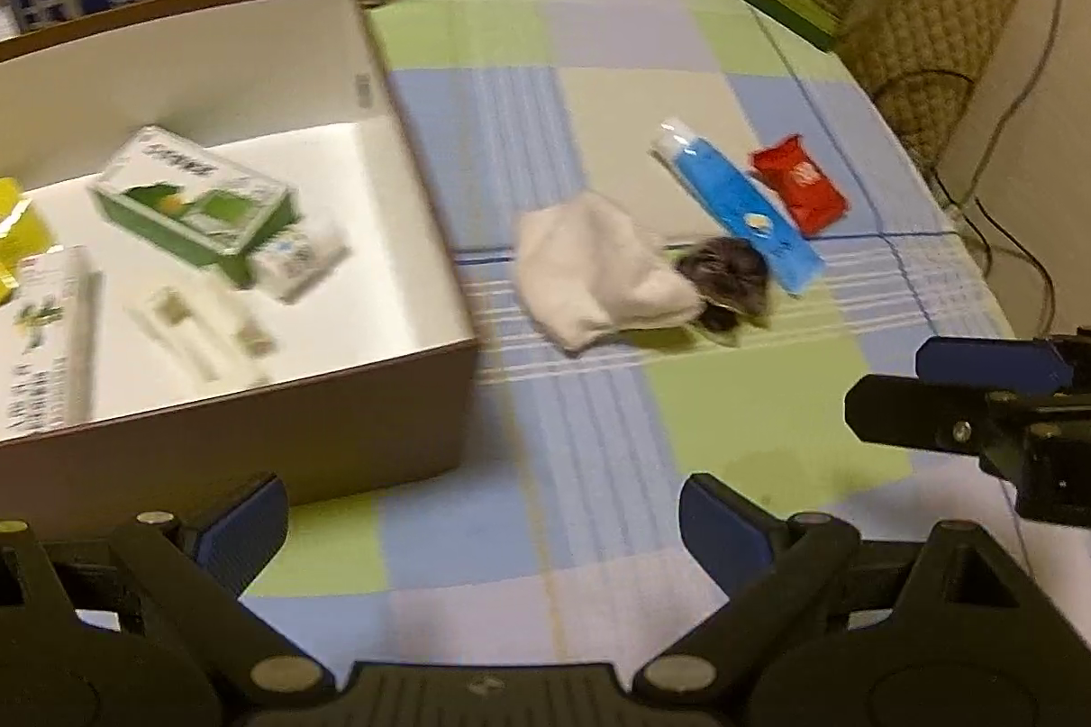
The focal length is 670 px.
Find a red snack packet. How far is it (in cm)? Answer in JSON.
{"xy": [813, 200], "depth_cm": 41.7}
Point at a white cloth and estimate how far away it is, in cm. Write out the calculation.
Position in the image: (593, 277)
Edges: (517, 287), (660, 251)
Size in pixels = sqrt((660 - 517)^2 + (287 - 251)^2) = 147 px
Actual size: about 7.9 cm
Distance from the camera = focal length * actual size / size in pixels = 670 * 7.9 / 147 = 36.0 cm
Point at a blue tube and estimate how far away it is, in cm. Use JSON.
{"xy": [728, 195], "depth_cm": 41.3}
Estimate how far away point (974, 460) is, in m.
0.334
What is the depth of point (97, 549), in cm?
8.5
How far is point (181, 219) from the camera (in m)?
0.335
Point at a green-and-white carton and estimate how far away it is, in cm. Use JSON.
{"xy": [203, 208], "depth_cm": 34.0}
